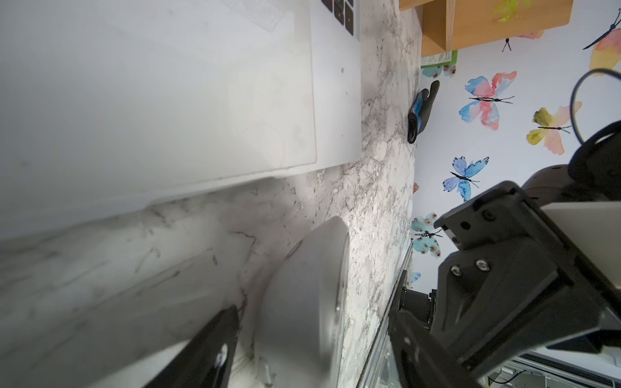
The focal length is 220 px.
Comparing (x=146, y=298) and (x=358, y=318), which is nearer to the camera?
(x=146, y=298)

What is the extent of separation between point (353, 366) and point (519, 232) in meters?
0.24

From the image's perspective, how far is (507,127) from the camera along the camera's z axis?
621mm

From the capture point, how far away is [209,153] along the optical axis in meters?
0.08

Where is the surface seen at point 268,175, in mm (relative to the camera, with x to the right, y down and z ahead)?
(-21, -10, 103)

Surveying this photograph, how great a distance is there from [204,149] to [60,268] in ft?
0.15

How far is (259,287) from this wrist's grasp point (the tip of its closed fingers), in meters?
0.04

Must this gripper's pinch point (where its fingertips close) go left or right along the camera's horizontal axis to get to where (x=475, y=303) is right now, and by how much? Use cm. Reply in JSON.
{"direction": "right", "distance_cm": 8.3}

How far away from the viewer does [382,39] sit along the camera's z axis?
0.919 feet

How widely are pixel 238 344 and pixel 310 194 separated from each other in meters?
0.09

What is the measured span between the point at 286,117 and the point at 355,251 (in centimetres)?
17.8

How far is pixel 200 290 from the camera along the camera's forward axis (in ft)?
0.28

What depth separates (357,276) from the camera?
0.26 metres

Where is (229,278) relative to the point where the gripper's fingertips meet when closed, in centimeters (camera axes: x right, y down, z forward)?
(-3.8, -1.7, 0.2)

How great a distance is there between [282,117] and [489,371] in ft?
0.47

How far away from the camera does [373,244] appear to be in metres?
0.31

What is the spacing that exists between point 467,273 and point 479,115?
0.70m

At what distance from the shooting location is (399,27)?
358 mm

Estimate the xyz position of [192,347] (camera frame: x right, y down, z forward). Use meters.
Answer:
(-0.039, 0.045, 0.070)

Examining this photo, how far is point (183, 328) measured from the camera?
3.17 inches

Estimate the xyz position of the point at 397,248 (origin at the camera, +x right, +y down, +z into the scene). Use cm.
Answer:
(20.1, 11.4, 51.8)

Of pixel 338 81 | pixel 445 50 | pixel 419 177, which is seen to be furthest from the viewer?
pixel 419 177

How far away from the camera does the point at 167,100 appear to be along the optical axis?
0.210 feet

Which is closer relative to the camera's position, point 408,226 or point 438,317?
point 438,317

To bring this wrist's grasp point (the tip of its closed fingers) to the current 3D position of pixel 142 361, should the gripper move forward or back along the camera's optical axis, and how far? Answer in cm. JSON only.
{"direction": "back", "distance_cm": 2.6}

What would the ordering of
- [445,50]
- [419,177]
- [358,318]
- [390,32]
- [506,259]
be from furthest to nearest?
[419,177]
[445,50]
[390,32]
[358,318]
[506,259]
